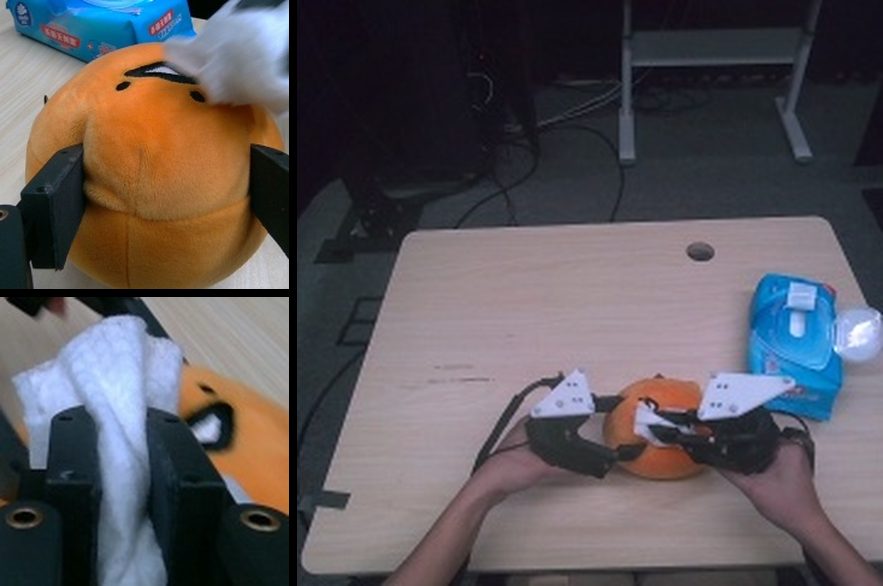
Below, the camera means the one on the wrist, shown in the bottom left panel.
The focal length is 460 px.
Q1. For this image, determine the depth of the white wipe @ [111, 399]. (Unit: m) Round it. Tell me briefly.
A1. The depth is 0.10m.

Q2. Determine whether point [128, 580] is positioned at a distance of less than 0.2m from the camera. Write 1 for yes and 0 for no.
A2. 1

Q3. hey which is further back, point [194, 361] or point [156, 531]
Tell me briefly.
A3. Probably point [194, 361].

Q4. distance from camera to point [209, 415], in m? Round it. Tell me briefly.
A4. Maybe 0.13m.

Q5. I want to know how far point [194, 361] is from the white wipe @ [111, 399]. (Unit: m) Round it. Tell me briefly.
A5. Straight line: 0.20m.

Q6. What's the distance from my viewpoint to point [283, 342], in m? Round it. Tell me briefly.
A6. About 0.32m from the camera.

